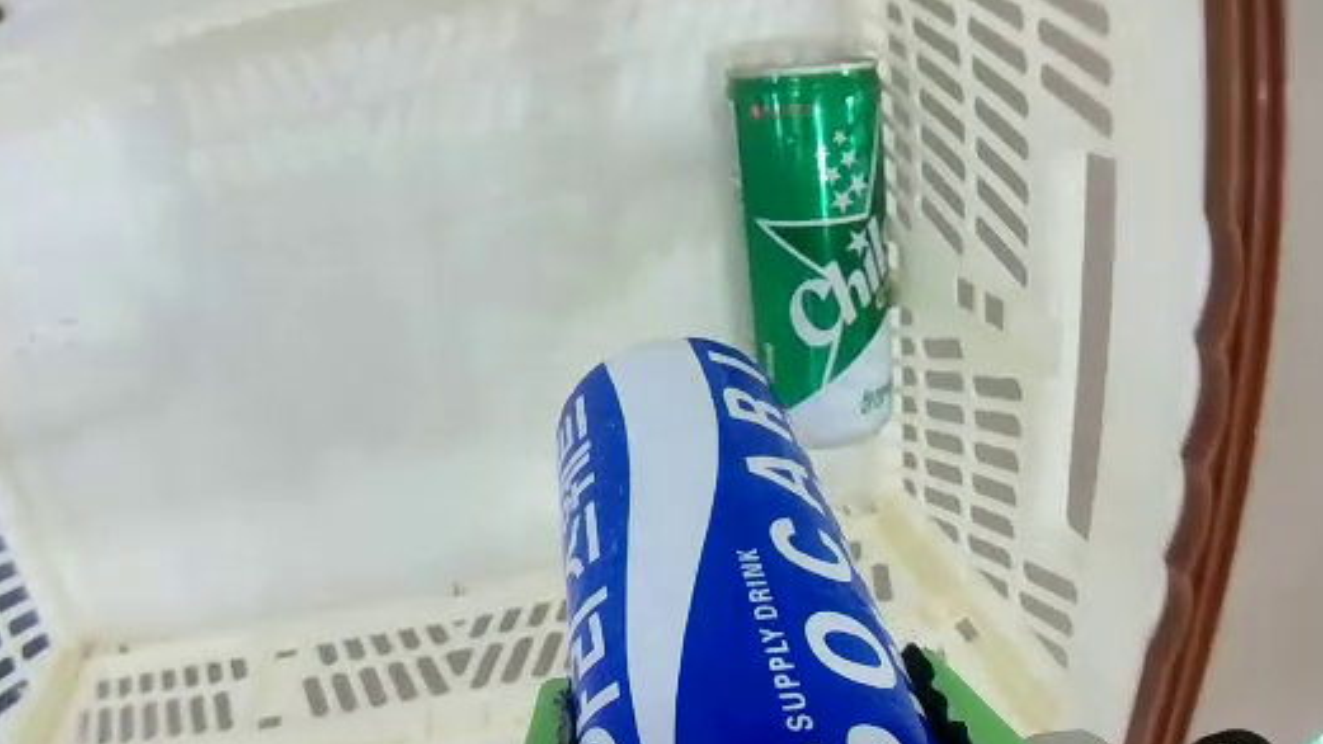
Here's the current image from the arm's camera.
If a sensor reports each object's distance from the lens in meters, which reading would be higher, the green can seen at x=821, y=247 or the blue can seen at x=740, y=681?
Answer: the green can
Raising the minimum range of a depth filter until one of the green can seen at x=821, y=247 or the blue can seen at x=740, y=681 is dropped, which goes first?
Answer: the blue can
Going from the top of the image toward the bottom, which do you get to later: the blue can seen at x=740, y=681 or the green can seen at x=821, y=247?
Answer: the blue can
